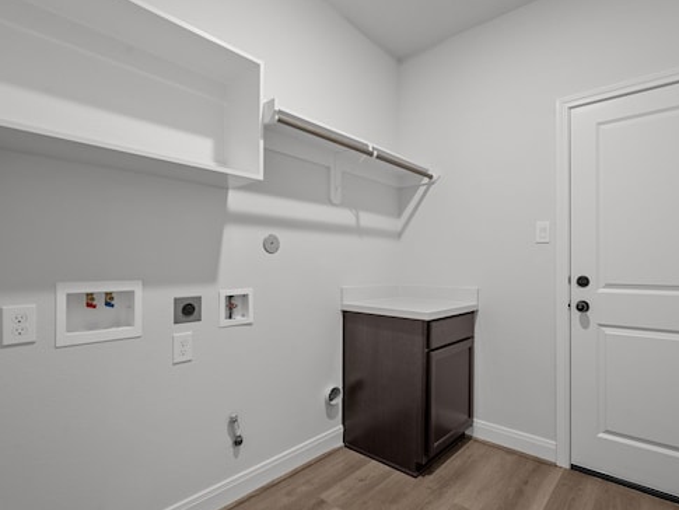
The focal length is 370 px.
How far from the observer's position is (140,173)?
1.50 m

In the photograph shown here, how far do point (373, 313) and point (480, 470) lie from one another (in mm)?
1011

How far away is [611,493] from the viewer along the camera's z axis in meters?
1.56

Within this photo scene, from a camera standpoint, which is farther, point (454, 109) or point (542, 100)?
point (454, 109)

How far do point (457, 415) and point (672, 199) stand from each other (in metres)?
1.55

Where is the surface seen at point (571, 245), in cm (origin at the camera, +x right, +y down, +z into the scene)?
(125, -5, 183)

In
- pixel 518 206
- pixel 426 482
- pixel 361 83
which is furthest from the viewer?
pixel 361 83

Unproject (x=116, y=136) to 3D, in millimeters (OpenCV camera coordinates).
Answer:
(-792, -424, 1455)

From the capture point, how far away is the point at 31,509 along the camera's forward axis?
1.25m

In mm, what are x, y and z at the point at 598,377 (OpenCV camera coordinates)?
(1341, 633, 1725)

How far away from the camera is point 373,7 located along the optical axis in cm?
222

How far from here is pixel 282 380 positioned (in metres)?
1.91

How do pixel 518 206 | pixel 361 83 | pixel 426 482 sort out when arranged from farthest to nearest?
1. pixel 361 83
2. pixel 518 206
3. pixel 426 482

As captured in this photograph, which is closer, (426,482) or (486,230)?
(426,482)

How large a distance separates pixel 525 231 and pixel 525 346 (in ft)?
2.18

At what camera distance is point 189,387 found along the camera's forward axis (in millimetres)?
1594

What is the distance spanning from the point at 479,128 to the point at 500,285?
990mm

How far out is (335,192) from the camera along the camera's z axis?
2.18 m

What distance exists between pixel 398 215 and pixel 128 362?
1.85 meters

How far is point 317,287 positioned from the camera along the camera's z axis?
2.10 meters

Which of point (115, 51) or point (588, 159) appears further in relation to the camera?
point (588, 159)

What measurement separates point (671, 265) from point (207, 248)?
2104 mm

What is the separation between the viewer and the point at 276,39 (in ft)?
6.46
